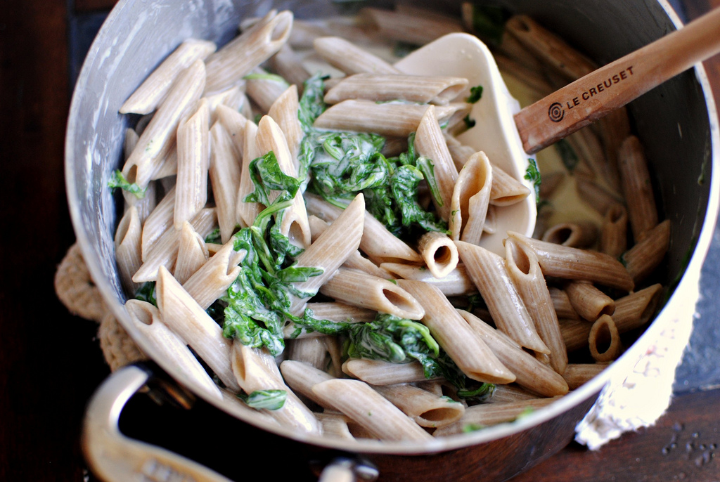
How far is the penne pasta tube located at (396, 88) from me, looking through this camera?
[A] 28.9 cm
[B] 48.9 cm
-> A
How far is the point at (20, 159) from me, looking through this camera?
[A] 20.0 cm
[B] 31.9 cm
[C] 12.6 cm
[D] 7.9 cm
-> B
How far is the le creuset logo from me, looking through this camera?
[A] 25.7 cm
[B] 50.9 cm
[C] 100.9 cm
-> A
